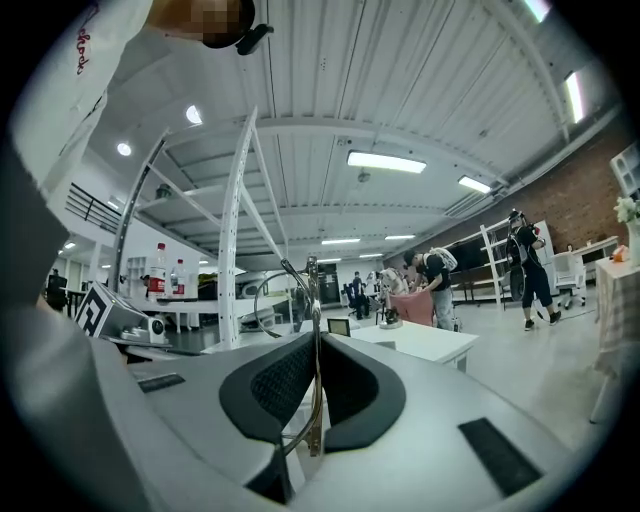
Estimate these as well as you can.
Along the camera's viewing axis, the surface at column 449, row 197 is 3.12 metres out.
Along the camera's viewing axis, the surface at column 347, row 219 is 3.99 metres out.
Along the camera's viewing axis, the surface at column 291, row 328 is 1.83 metres out.
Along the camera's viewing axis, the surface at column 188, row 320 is 2.63 metres out.
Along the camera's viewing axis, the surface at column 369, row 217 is 3.95 metres out.
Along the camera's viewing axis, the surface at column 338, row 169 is 2.26 metres out.
